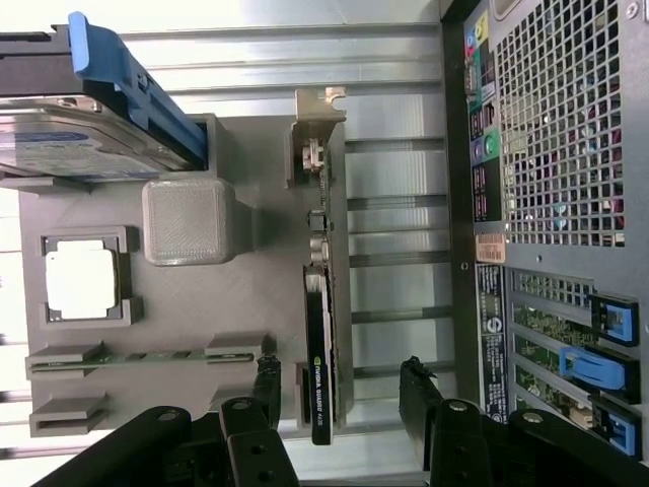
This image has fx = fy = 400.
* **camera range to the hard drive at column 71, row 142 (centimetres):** 16.3
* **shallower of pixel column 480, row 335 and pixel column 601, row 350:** pixel column 601, row 350
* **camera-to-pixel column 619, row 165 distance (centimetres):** 14.0
